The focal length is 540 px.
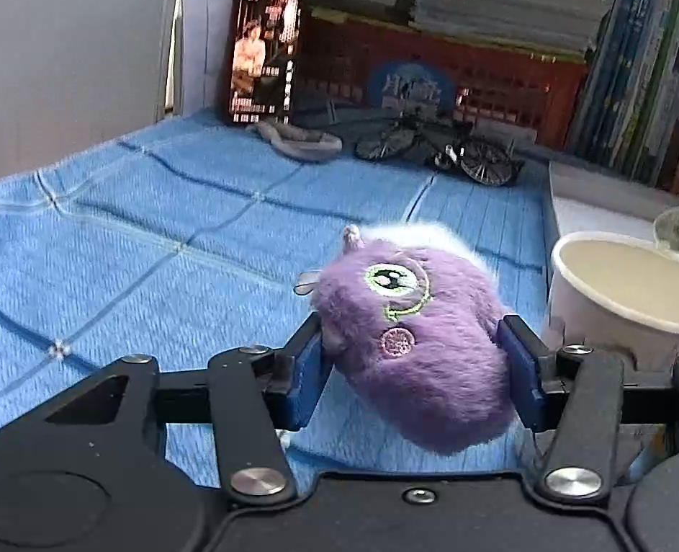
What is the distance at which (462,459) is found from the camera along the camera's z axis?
211 millimetres

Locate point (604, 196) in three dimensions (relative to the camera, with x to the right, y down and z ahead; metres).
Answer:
(0.269, -0.077, 0.496)

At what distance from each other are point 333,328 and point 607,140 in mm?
558

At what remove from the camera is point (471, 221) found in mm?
420

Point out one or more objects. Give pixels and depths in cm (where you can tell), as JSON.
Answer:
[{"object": "doodled paper cup", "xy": [639, 311]}, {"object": "red crate", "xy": [445, 81], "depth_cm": 58.4}, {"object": "blue checked cloth", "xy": [85, 246], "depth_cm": 30.4}]

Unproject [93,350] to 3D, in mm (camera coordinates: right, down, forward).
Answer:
(-115, 38, 232)

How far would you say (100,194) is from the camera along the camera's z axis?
358 mm

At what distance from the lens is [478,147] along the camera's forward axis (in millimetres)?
560

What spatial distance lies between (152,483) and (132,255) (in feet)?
0.864

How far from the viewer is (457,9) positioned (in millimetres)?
532

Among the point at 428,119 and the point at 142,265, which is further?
the point at 428,119

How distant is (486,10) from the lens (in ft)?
1.717

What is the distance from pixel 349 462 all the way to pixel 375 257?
3.79 inches

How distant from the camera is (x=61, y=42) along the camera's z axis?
34.6 centimetres

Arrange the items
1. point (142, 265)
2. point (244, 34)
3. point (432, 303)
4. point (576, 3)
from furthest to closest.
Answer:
point (244, 34) > point (576, 3) > point (142, 265) > point (432, 303)

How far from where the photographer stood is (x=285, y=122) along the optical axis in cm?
58.3

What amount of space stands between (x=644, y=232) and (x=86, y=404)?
510mm

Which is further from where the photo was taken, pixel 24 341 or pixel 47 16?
pixel 47 16
